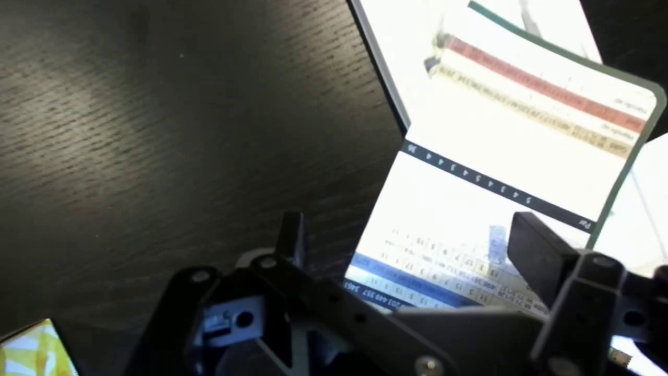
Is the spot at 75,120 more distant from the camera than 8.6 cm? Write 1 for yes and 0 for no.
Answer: 1
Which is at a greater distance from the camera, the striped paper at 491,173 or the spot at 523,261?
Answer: the striped paper at 491,173
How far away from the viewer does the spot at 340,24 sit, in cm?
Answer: approx. 19.8 cm
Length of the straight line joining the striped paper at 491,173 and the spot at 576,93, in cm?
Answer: approx. 5.8 cm
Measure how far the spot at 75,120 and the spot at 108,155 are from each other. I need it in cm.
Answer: approx. 2.5 cm
